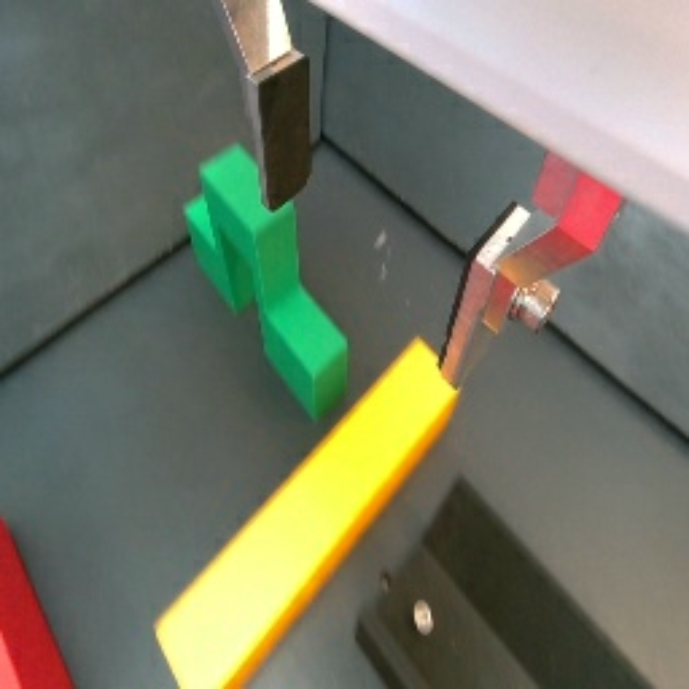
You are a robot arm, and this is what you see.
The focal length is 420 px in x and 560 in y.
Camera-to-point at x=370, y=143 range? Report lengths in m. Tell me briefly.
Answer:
Looks like 0.418 m.
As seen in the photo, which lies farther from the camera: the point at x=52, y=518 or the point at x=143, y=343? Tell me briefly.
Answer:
I think the point at x=143, y=343.
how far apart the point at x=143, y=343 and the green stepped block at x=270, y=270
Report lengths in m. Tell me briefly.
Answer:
Around 0.130 m.
